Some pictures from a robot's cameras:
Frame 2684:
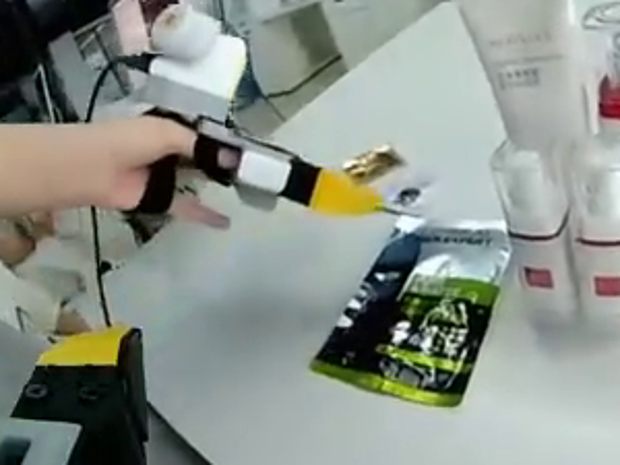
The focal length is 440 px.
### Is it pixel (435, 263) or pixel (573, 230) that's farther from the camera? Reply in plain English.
Pixel (435, 263) is more distant.

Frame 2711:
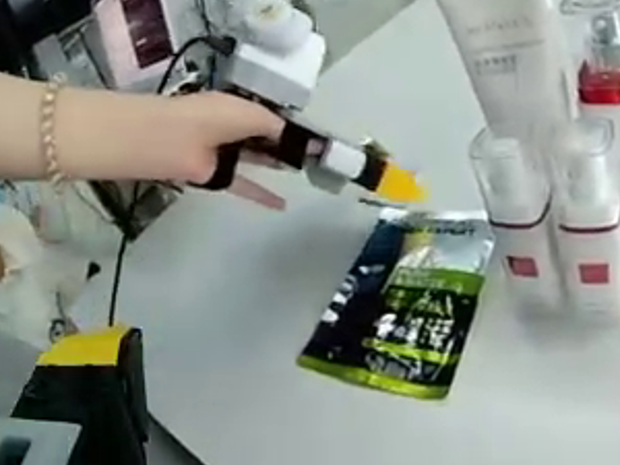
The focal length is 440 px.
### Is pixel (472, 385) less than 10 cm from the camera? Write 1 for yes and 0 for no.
0

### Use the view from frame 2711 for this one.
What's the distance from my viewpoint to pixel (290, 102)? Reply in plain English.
Its depth is about 31.5 cm.

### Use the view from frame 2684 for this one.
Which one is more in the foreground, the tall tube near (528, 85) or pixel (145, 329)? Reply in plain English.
Looks like the tall tube near (528, 85).

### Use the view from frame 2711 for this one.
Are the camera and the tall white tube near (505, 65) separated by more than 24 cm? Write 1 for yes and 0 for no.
0

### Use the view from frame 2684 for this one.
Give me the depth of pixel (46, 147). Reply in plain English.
Estimated at 24.8 cm.

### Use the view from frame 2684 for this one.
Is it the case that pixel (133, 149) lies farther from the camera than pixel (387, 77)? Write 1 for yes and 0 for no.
0

